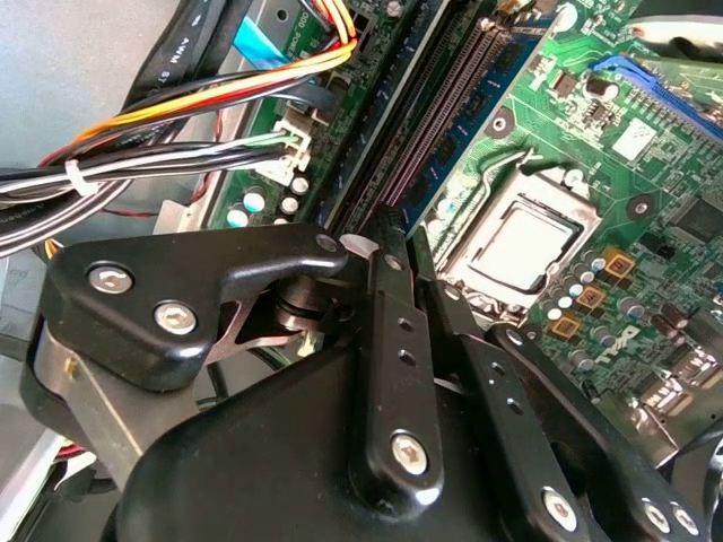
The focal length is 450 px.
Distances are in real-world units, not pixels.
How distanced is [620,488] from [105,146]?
0.450ft

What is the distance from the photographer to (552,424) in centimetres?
10.3

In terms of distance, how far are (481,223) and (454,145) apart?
1.60 inches

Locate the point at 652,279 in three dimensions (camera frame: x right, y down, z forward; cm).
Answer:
(13.5, 0.6, 20.5)

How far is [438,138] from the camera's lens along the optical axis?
0.16m

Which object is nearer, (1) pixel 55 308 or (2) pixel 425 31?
(1) pixel 55 308

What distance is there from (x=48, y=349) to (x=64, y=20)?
139 millimetres

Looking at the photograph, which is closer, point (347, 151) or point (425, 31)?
point (425, 31)

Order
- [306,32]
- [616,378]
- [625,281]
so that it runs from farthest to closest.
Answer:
[616,378]
[625,281]
[306,32]

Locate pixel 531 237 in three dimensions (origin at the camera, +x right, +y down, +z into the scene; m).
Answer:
(0.070, -0.012, 0.183)

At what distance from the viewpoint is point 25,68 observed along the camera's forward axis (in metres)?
0.16

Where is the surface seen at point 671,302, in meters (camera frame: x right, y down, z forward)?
(0.149, 0.017, 0.212)

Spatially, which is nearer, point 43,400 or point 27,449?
point 43,400

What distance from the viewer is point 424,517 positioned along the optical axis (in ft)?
0.21

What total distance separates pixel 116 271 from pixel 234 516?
4.4cm

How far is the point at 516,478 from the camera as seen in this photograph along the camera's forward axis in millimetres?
71

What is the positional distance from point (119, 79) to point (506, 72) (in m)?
0.14

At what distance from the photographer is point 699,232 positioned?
0.19 metres

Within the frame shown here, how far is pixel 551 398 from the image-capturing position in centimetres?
10.5

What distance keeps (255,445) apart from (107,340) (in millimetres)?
28

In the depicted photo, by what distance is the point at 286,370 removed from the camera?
0.08 meters

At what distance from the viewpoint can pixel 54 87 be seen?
0.17 metres

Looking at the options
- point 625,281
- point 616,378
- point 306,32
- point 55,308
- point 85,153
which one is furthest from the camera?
point 616,378
